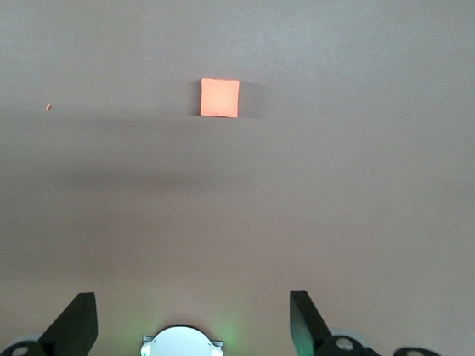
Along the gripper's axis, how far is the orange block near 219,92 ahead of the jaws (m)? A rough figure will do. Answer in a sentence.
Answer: The approach-axis offset between the TCP and the orange block near 219,92 is 0.39m.
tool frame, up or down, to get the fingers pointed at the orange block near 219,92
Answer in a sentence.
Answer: In the gripper frame, the vertical direction toward the orange block near 219,92 is up.
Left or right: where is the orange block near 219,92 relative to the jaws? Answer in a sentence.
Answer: In this image, the orange block near 219,92 sits on the gripper's right.
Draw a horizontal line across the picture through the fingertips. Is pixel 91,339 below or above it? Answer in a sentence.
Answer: Pixel 91,339 appears below the fingertips in the picture.
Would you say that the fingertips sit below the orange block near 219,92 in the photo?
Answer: Yes.
